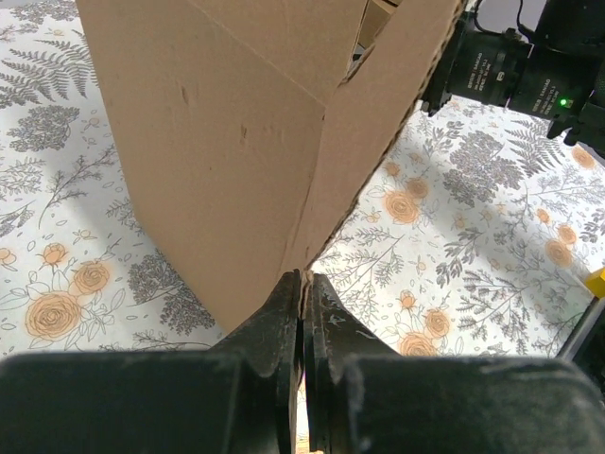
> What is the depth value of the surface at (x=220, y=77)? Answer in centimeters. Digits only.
14.6
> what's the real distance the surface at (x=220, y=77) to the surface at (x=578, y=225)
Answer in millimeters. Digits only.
574
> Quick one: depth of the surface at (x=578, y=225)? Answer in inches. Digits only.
21.5
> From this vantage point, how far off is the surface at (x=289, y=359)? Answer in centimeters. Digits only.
7.4
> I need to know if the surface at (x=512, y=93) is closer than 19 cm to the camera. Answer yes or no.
no
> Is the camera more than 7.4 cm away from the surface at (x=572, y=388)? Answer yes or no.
no
